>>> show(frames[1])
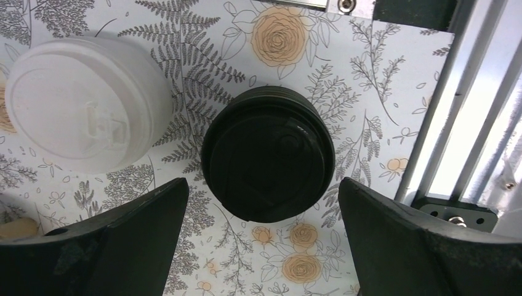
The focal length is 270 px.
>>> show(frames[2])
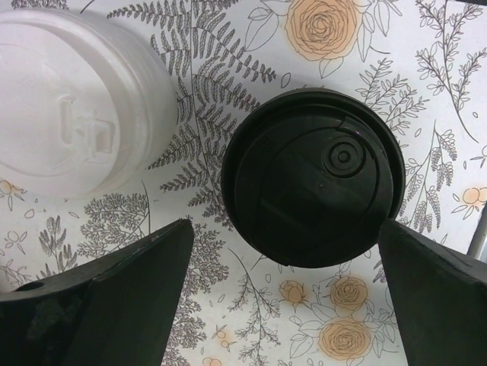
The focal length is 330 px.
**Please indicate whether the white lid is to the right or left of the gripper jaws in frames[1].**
Left.

